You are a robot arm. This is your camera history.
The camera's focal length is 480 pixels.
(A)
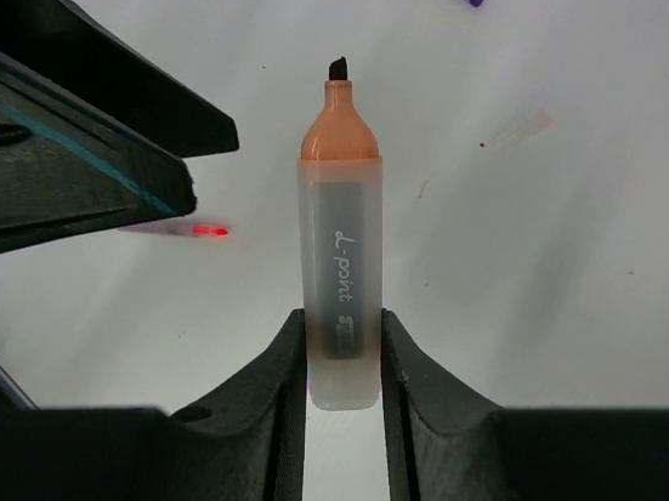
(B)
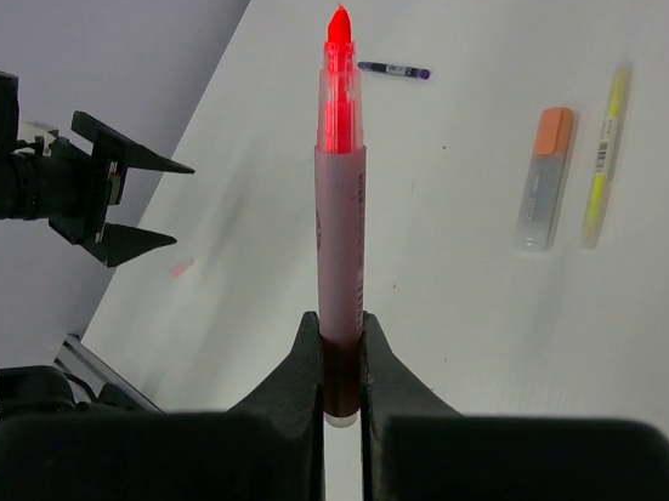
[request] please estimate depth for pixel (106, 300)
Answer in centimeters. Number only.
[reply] 75.2
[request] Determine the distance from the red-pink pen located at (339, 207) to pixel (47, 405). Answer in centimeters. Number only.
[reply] 48.5
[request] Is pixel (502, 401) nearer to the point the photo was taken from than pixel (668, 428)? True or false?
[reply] False.
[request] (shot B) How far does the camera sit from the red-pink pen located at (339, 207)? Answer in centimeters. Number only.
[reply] 10.2
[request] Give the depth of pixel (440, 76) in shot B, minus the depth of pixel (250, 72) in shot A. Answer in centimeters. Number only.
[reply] 10.5
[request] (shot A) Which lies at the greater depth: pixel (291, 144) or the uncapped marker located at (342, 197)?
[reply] pixel (291, 144)
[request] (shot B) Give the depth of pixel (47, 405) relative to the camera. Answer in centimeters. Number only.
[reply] 46.5
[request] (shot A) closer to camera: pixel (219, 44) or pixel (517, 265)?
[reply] pixel (517, 265)
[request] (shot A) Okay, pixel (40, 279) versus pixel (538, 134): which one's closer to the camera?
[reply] pixel (538, 134)
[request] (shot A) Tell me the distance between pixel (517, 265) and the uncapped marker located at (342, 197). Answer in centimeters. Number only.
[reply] 18.2
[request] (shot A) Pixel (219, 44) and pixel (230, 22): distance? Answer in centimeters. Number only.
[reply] 2.0
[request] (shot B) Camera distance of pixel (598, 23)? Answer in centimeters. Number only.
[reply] 38.1
